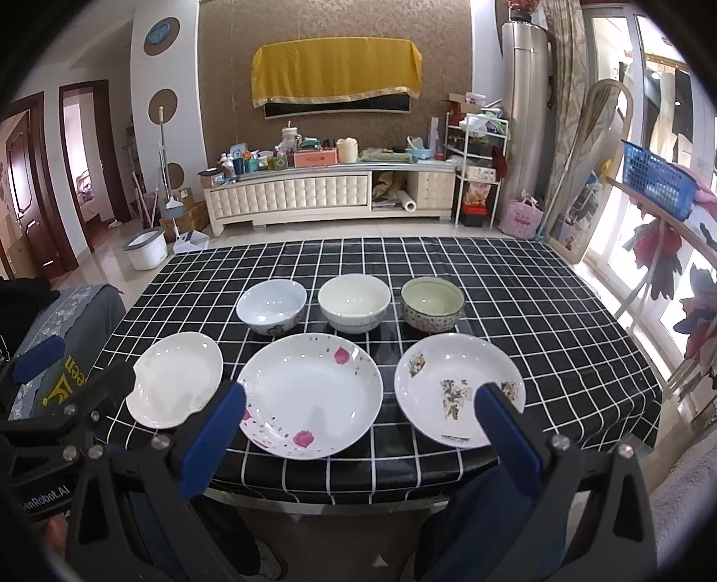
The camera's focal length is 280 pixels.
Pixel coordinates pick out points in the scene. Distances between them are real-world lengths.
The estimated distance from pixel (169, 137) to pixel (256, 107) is 0.8 meters.
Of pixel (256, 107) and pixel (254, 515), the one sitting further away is pixel (256, 107).
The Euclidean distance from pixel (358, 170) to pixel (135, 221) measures 2.9 meters.
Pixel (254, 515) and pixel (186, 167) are 2.4 meters apart.
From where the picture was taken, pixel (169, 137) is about 1.5 meters away.
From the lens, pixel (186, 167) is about 1.8 meters away.
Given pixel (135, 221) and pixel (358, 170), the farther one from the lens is pixel (135, 221).
